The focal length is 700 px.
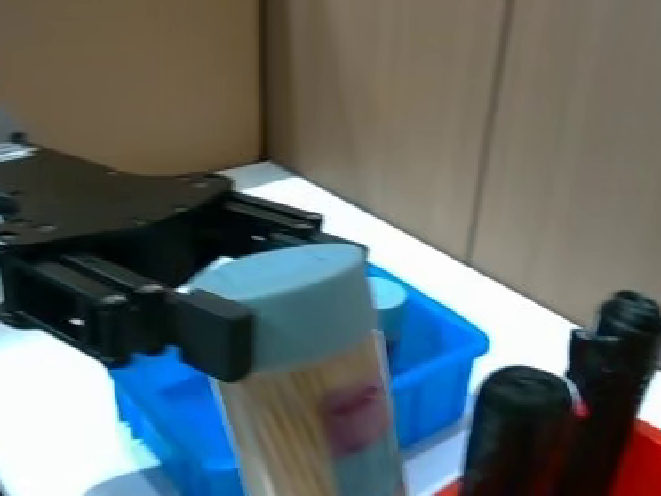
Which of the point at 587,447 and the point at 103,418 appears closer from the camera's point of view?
the point at 587,447

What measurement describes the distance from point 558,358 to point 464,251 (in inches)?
7.24

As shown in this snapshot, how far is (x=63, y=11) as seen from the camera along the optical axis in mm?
766

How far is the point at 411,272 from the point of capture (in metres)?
0.75

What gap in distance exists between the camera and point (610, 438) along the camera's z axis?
0.40 meters

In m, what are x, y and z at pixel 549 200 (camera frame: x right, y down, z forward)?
(0.209, -0.045, 0.664)

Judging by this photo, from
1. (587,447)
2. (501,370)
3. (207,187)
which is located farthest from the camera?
(587,447)

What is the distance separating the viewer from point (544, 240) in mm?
679

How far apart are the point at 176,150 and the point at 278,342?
78.5 centimetres

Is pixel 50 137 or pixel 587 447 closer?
pixel 587 447

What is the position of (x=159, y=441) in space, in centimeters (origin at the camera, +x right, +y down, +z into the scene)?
(-11.0, 12.5, 44.5)

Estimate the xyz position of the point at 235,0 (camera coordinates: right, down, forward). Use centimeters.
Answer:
(-11.5, -30.1, 89.2)

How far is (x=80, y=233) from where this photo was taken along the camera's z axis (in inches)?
7.53

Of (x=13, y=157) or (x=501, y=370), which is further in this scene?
(x=501, y=370)

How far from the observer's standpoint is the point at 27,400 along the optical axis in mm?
527

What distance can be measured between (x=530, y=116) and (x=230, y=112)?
43.4 cm

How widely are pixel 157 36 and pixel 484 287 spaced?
0.47 metres

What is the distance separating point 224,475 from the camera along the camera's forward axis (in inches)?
15.00

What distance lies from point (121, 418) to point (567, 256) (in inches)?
16.80

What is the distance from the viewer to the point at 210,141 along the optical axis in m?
0.95

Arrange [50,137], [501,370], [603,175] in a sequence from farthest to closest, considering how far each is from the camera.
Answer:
[50,137] → [603,175] → [501,370]

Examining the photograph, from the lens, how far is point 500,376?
0.31m

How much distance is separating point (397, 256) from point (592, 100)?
0.27m
